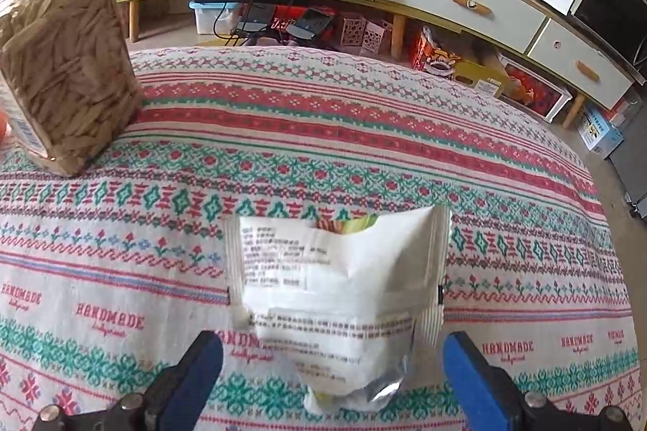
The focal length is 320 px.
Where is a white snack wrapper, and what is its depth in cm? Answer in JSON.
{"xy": [341, 299], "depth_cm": 11.3}
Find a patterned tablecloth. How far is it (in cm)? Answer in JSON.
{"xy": [88, 320], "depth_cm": 11.8}
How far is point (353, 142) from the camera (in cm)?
19.8
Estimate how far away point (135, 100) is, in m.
0.169
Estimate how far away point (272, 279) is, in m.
0.125
